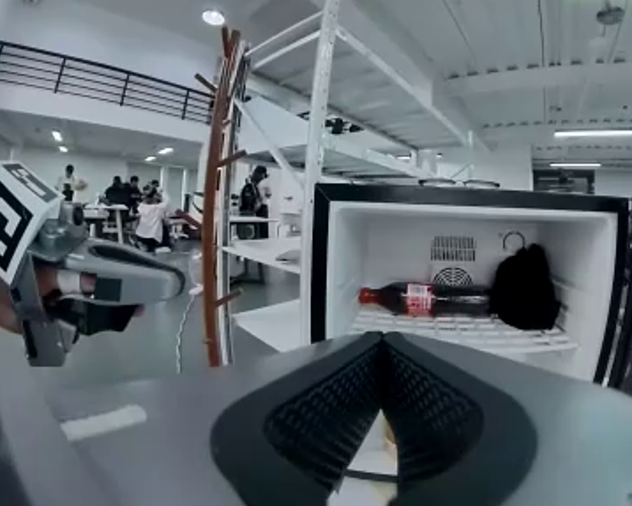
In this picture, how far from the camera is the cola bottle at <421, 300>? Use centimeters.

42.8

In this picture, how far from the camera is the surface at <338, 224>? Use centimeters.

33.6

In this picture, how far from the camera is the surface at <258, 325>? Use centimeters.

120.2

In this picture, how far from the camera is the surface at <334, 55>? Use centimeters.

90.9

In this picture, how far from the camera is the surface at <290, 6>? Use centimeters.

211.5

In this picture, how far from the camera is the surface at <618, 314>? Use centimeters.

20.6

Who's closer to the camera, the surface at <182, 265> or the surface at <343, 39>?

surface at <343, 39>

